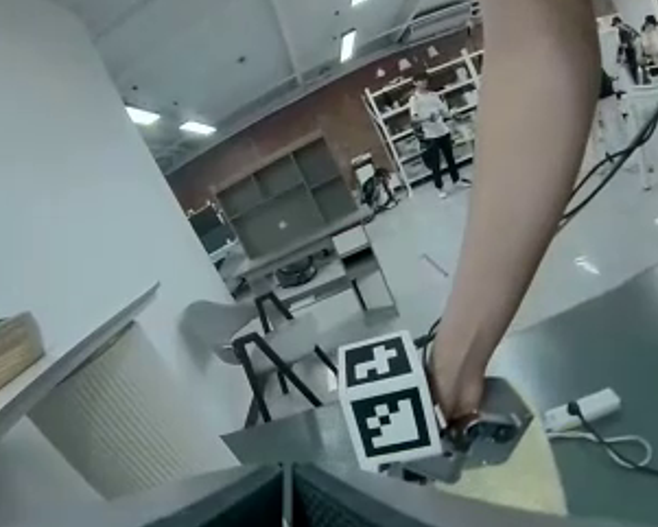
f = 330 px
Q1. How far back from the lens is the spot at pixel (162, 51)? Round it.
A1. 2.8m.

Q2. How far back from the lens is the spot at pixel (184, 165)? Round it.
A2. 5.1m.

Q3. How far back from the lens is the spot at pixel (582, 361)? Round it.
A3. 0.9m.

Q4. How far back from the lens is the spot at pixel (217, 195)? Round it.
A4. 2.3m.

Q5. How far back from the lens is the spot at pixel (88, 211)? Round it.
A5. 1.2m.

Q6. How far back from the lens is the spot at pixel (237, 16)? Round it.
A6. 2.9m.

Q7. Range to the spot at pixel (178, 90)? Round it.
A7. 3.8m.

